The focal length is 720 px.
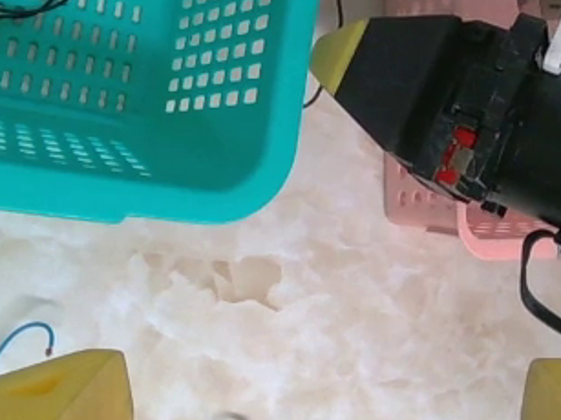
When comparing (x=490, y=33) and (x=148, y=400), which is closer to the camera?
(x=490, y=33)

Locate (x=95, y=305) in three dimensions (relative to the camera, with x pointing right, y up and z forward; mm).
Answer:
(-88, -45, 358)

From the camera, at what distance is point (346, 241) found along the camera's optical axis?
41.5 centimetres

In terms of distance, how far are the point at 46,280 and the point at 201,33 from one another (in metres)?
0.137

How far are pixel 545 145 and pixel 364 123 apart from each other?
0.226 ft

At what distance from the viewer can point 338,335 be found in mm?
413

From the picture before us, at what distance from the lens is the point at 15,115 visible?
12.91 inches

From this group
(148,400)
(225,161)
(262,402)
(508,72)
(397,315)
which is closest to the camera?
(508,72)

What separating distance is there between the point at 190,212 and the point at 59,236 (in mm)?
110

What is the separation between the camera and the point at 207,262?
38.0cm

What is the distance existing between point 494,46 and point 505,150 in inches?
1.53

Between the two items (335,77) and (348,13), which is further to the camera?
(348,13)

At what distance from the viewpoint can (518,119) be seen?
24.4 centimetres

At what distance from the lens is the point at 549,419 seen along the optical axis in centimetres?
8.7

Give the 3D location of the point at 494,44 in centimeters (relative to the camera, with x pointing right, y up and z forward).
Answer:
(7.8, 6.0, 25.3)

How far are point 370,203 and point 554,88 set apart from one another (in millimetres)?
187

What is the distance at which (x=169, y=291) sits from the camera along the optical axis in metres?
0.372

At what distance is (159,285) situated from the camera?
37.1 centimetres

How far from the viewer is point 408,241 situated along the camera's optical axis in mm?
432

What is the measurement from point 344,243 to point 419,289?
0.059m

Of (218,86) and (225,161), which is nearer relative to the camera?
(225,161)

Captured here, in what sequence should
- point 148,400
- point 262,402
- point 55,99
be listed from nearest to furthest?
point 55,99 < point 148,400 < point 262,402

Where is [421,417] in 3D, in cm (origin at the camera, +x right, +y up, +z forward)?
(8.4, -12.2, 43.8)
